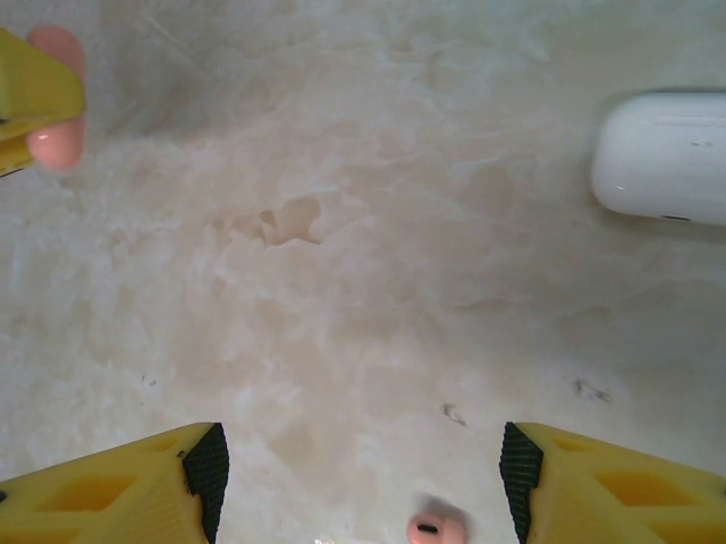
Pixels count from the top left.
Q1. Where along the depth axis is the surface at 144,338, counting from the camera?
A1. 10.8 inches

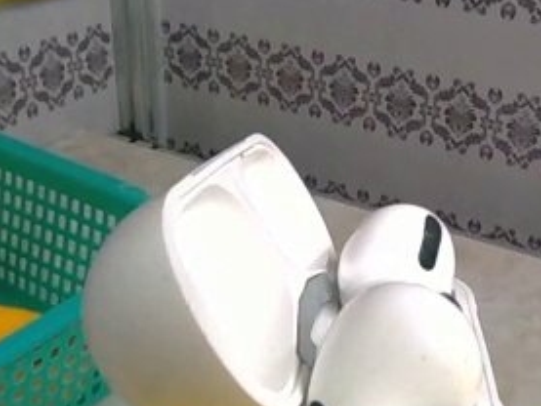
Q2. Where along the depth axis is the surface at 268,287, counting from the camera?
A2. 2.8 inches

